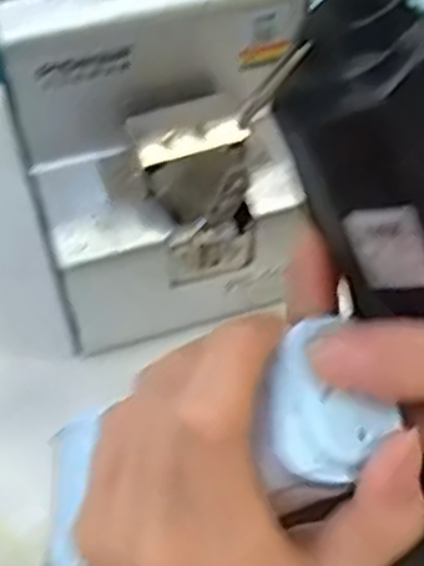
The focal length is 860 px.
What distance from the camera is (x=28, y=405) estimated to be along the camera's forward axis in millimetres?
400

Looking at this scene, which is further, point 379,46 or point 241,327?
point 241,327

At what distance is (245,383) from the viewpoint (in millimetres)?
210

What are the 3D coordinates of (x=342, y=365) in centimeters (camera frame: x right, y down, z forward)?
(3.3, 2.1, 21.9)

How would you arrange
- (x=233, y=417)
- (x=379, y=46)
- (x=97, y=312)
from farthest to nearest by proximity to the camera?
1. (x=97, y=312)
2. (x=233, y=417)
3. (x=379, y=46)

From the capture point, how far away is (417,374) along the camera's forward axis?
8.63 inches

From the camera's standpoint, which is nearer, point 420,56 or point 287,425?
point 420,56

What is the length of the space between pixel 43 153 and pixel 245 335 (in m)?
0.181

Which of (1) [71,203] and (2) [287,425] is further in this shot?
(1) [71,203]

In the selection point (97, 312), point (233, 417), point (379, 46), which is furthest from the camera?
point (97, 312)

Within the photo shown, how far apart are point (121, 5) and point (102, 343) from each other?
0.156 metres

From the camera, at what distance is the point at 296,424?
0.217 m

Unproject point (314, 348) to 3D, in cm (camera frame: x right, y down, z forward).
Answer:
(2.6, 1.7, 22.0)

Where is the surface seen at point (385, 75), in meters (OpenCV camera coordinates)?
(0.037, -0.044, 0.185)

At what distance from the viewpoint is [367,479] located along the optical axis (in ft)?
0.715

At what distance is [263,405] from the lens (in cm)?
21.6

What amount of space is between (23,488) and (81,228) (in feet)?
0.397

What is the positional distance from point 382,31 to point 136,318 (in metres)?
0.242

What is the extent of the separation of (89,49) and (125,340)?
141mm

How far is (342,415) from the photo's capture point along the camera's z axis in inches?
8.75

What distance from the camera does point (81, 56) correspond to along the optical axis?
330 mm

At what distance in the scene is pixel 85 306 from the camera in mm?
380
